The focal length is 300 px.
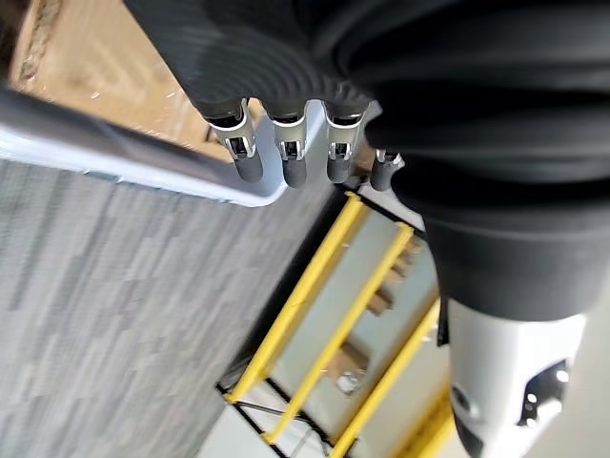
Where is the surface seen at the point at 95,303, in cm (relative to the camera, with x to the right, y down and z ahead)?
(-60.2, 16.1, 83.2)

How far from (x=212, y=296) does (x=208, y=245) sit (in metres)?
0.314

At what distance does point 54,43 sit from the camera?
209 mm

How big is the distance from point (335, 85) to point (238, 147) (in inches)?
3.06

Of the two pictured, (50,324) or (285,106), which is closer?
(285,106)

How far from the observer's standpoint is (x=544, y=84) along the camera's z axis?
41 millimetres

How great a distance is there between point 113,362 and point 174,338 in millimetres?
243

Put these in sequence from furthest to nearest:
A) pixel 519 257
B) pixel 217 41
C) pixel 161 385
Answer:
1. pixel 161 385
2. pixel 217 41
3. pixel 519 257

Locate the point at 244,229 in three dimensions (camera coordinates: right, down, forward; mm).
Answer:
(-270, -67, 1190)

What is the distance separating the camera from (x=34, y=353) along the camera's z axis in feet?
2.518

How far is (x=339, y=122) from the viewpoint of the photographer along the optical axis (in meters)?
0.133

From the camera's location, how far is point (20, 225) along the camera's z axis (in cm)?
57.6

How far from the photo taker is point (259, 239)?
4.379ft

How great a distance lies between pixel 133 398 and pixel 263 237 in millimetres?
877

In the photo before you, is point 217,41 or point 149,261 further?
point 149,261

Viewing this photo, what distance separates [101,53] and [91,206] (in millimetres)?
542

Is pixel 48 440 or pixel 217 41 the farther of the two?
pixel 48 440

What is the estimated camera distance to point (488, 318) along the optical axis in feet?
0.189

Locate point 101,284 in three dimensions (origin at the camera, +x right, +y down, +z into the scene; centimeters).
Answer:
(-57.0, 10.5, 81.0)

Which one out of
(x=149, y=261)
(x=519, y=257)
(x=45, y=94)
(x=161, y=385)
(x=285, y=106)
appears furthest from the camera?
(x=161, y=385)

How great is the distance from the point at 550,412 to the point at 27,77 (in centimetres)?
33.1

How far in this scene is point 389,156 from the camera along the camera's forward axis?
0.136 m

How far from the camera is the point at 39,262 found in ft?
2.124
